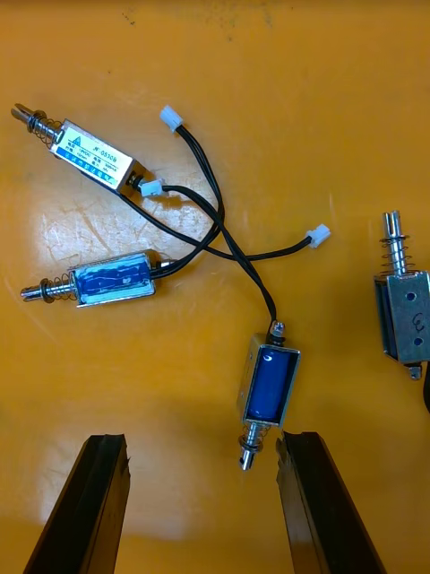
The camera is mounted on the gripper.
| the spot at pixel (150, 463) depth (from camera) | 14.5 centimetres |
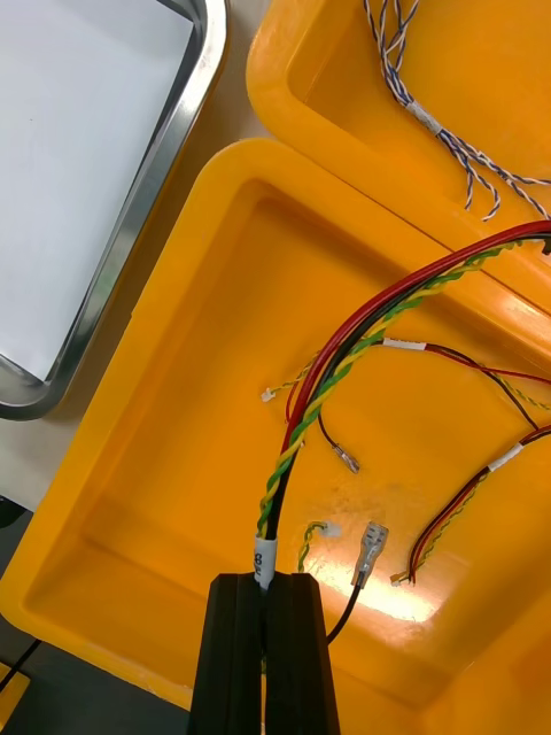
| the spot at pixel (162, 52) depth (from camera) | 22.2 centimetres |
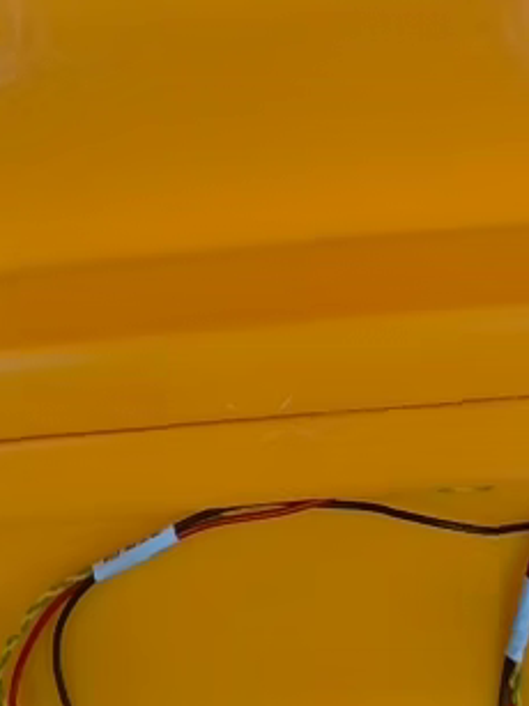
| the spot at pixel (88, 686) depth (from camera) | 23.0 centimetres |
